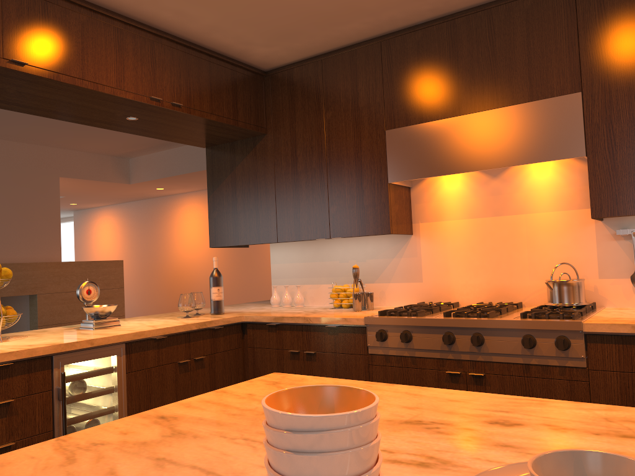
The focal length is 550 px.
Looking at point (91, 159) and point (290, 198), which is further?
point (91, 159)

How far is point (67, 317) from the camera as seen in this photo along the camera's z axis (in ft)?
24.4

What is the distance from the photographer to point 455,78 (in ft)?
10.0

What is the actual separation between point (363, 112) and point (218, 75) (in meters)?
0.95

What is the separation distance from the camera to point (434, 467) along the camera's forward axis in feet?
2.66

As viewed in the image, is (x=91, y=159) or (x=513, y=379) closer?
(x=513, y=379)

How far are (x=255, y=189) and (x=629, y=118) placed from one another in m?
2.32

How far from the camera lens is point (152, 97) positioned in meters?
3.02

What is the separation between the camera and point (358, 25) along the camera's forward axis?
3.21 meters

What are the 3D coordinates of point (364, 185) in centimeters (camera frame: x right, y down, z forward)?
(29, -33, 338)

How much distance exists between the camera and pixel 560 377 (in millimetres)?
2406

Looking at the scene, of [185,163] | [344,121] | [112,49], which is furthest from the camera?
[185,163]

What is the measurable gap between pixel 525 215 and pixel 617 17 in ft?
3.55

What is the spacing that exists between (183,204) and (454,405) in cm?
927

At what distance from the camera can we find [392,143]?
10.7 feet

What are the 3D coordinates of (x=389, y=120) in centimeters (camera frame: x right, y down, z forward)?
(43, -70, 329)

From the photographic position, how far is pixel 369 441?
2.01 feet

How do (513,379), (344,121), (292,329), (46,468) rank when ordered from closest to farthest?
(46,468)
(513,379)
(292,329)
(344,121)

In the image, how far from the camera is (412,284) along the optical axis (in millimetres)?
3519

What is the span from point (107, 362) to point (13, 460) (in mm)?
1851

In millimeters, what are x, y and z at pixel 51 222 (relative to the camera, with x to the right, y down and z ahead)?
(-3659, -209, 7556)

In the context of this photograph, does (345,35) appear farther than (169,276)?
No

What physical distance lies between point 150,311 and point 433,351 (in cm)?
862
